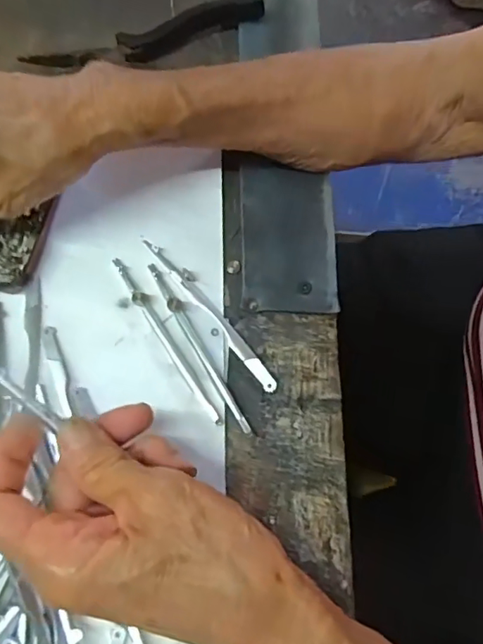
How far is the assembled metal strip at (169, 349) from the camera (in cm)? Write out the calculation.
Endpoints: (113, 259), (221, 422)
True size ≈ 9.8 cm
Size in pixels = √((221 - 113)² + (422 - 259)²) = 196 px
Focal length ≈ 530 px
Depth = focal length · true size / size in pixels = 530 · 9.8 / 196 = 26.5 cm
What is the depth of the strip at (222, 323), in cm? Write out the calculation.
Endpoints: (147, 240), (273, 392)
True size ≈ 10.2 cm
Size in pixels = √((273 - 147)² + (392 - 240)²) = 197 px
Depth = focal length · true size / size in pixels = 530 · 10.2 / 197 = 27.4 cm
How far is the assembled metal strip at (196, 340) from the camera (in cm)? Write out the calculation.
Endpoints: (151, 263), (251, 433)
True size ≈ 9.9 cm
Size in pixels = √((251 - 151)² + (433 - 263)²) = 197 px
Depth = focal length · true size / size in pixels = 530 · 9.9 / 197 = 26.6 cm
